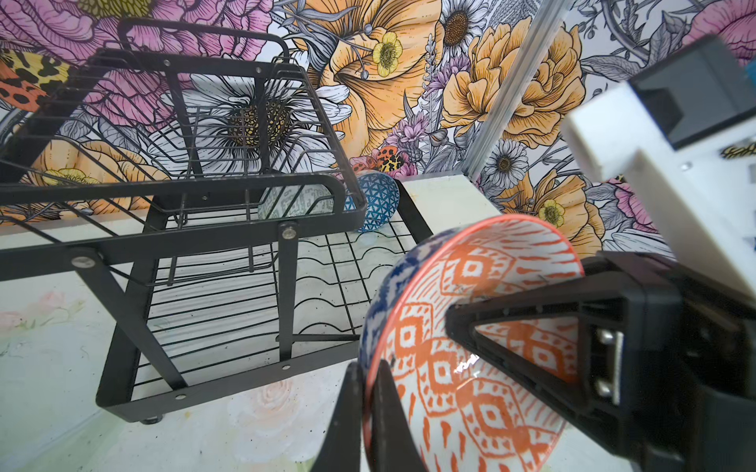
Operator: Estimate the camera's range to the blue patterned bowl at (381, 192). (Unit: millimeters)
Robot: 470
